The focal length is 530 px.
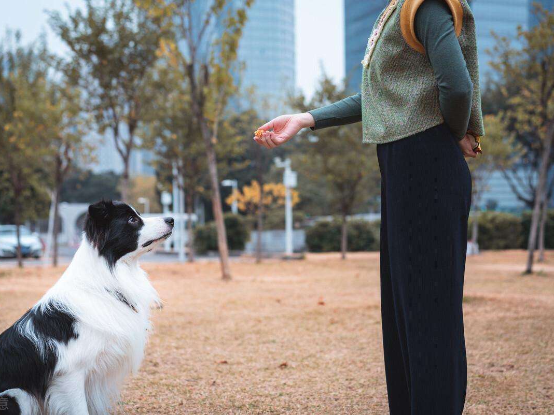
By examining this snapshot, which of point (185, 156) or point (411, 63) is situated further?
point (185, 156)

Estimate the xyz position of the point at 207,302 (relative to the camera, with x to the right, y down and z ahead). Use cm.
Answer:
(-103, 141, 785)

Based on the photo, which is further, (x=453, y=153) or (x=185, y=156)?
(x=185, y=156)

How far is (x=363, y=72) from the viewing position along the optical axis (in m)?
2.13

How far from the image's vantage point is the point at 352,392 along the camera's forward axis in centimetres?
351

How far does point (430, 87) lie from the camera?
1850 millimetres

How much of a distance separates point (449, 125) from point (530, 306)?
621cm

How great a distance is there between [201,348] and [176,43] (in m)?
8.37

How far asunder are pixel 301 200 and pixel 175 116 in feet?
67.4

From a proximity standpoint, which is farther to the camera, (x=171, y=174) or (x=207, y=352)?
(x=171, y=174)

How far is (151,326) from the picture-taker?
9.47 feet

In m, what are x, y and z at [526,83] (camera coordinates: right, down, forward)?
(5.28, -2.64, 11.40)

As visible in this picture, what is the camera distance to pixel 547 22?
10695 mm

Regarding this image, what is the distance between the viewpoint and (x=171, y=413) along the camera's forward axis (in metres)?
3.09

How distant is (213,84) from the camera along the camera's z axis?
11.2 m

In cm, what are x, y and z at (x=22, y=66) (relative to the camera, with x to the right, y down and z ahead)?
(-728, -403, 1502)

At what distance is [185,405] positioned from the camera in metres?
3.25

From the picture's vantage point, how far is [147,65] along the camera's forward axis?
13258 millimetres

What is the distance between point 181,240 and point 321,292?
10.9 m

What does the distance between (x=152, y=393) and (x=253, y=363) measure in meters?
1.07

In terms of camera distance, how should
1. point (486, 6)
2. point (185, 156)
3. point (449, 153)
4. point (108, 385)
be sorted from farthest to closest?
1. point (486, 6)
2. point (185, 156)
3. point (108, 385)
4. point (449, 153)

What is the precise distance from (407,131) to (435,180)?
0.20m

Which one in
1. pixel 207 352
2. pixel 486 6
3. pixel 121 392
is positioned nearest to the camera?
pixel 121 392
